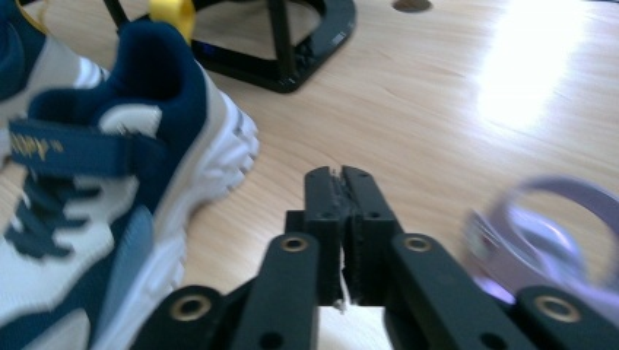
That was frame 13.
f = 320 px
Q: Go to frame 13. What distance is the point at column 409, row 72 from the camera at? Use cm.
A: around 30.9 cm
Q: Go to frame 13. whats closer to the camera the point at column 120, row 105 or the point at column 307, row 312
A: the point at column 307, row 312
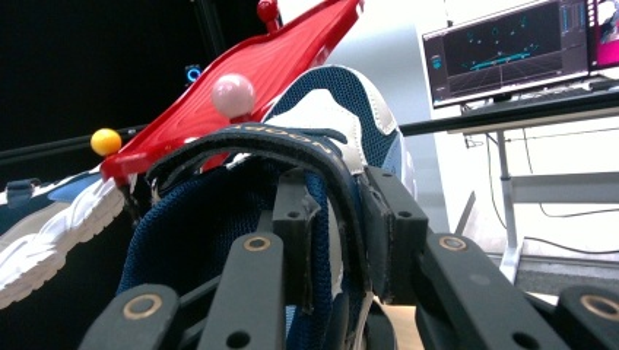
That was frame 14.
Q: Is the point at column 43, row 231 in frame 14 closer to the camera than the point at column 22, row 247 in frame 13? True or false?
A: false
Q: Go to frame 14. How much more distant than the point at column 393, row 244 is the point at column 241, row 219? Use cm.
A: around 5.8 cm
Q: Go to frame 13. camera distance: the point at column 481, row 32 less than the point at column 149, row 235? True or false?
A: false
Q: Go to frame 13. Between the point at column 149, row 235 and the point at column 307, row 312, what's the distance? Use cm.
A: around 14.4 cm
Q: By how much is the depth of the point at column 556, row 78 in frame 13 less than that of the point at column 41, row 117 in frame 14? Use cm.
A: 73.7 cm
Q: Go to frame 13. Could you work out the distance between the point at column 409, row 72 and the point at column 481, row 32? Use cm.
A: around 11.3 cm
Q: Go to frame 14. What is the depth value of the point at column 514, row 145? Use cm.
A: around 152.7 cm
